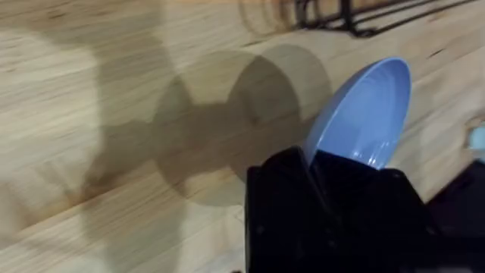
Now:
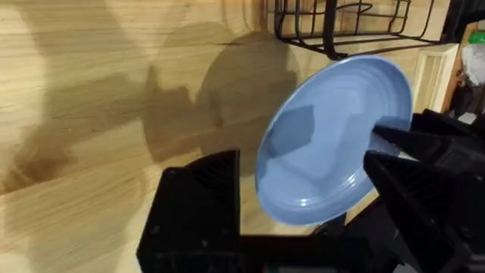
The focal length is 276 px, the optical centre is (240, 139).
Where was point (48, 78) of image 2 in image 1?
[100, 105]
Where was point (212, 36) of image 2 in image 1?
[235, 39]
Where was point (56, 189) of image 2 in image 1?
[118, 197]
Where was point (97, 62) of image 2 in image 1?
[135, 84]
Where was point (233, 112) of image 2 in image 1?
[266, 108]
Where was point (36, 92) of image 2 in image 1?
[91, 118]
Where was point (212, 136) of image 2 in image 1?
[249, 135]
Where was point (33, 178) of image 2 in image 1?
[98, 189]
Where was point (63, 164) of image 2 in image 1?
[120, 175]
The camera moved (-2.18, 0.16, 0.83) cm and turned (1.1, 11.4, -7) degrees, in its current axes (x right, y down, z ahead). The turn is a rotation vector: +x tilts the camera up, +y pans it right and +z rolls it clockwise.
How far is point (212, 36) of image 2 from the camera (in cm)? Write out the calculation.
Same point in image 1: (235, 39)
Lens distortion: small
Without the rotation = (235, 39) rotated by (-1.1, -11.4, 7) degrees = (192, 40)
Disparity in x = 192 - 212 = -20 px
Pixels from centre = 192 - 240 = -48 px
Depth = (focal length * move right - pixels from centre * move ahead) / disparity = (276 * (-2.18) - (-48) * 0.83) / (-20) = (-601.68 - (-39.84)) / (-20) = -561.84 / (-20) = 28.1 cm
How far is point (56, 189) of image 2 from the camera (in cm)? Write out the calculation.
Same point in image 1: (118, 197)
Lens distortion: small
Without the rotation = (118, 197) rotated by (-1.1, -11.4, 7) degrees = (37, 189)
Disparity in x = 37 - 56 = -19 px
Pixels from centre = 37 - 240 = -203 px
Depth = (focal length * move right - pixels from centre * move ahead) / disparity = (276 * (-2.18) - (-203) * 0.83) / (-19) = (-601.68 - (-168.49)) / (-19) = -433.19 / (-19) = 22.8 cm
